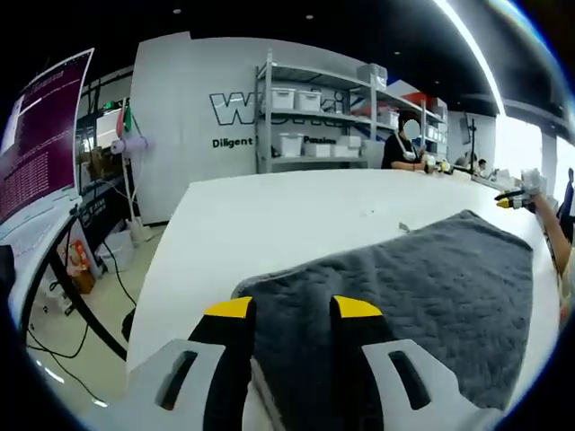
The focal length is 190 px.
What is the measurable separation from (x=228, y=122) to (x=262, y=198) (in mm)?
2120

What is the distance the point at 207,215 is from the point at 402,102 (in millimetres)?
3560

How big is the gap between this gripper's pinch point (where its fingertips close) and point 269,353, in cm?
6.9

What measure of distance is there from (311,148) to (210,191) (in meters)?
1.948

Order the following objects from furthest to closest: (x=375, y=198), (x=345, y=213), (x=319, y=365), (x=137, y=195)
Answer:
(x=137, y=195)
(x=375, y=198)
(x=345, y=213)
(x=319, y=365)

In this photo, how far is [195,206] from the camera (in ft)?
1.602

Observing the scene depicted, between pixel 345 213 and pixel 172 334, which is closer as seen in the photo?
pixel 172 334

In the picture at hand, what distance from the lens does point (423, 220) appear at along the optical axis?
397 mm

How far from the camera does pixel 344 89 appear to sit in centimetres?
251.0

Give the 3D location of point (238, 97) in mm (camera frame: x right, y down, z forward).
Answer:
(-689, -1548, 2080)

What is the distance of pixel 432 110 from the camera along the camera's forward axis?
3.295 metres

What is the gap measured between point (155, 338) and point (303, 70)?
2.424 meters

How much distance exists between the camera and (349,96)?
2.622 meters

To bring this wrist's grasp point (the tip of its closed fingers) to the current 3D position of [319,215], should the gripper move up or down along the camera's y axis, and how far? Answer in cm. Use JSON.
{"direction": "up", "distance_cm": 5.0}

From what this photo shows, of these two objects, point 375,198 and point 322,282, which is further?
point 375,198

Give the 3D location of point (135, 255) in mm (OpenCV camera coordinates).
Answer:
(-1585, 402, 1426)

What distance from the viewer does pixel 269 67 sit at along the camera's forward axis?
5.063 feet

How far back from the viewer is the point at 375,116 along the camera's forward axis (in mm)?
2186

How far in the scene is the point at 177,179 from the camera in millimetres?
2051

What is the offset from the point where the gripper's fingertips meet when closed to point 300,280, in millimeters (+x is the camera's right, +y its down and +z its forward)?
(13, 24, 85)

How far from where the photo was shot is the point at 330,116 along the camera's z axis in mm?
1985

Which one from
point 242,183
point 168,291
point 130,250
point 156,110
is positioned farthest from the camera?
point 156,110

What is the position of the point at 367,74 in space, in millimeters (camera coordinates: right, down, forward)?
(1170, -2165, 2140)

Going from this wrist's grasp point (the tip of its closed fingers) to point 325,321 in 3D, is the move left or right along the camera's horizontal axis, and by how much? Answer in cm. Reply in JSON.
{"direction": "right", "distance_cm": 3.5}

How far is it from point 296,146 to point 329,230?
2.018 meters

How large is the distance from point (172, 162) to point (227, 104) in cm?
102.1

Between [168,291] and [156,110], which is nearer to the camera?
[168,291]
